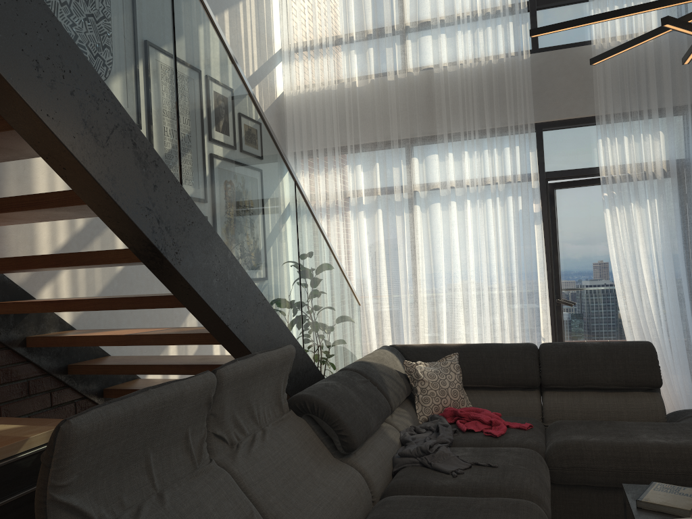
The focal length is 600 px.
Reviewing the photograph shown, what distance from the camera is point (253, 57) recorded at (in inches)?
211

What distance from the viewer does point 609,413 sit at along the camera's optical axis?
11.0 ft

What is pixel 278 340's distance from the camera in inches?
106

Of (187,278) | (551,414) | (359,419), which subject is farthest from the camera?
(551,414)

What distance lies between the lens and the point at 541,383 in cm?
353

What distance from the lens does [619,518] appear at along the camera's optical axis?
8.97 ft

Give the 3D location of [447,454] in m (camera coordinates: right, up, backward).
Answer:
(0.44, -0.85, -2.62)

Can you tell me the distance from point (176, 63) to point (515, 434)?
2317 mm

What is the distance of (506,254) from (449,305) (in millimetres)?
669

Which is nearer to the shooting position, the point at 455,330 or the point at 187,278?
the point at 187,278

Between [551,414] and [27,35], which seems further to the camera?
[551,414]

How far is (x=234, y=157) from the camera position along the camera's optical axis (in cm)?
249

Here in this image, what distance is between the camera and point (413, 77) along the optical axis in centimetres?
554

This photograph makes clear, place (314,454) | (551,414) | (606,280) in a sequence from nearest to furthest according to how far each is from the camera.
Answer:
(314,454), (551,414), (606,280)

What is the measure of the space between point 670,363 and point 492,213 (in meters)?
1.85

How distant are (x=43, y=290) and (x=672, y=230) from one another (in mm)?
4521

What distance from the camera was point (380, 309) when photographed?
5.62 meters

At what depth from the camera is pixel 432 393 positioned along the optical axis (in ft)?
11.3

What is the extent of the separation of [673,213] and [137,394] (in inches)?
180

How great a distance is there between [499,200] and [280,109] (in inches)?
90.5

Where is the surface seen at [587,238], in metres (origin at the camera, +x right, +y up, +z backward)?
(2.18, 0.19, -5.40)

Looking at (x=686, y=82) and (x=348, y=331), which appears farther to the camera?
(x=686, y=82)

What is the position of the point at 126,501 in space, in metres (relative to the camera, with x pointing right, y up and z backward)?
(-0.55, -0.61, -1.51)
